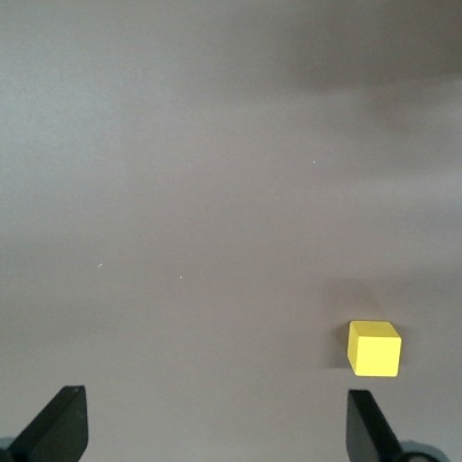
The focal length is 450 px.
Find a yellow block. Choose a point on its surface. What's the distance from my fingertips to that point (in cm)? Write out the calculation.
Where the fingertips would meet: pixel (221, 400), depth ≈ 16.4 cm
Yellow block: pixel (374, 346), depth ≈ 49.9 cm
Forward = object depth − fingertip depth = 49.9 − 16.4 = 33.5 cm
Right of the fingertips ≈ 15.0 cm
Down from the fingertips ≈ 6.2 cm
Straight-line distance = √(forward² + right² + down²) = √(33.5² + 15.0² + 6.2²) = 37.2 cm
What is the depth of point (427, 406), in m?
0.573
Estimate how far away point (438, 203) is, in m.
0.518
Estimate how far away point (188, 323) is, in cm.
55.6
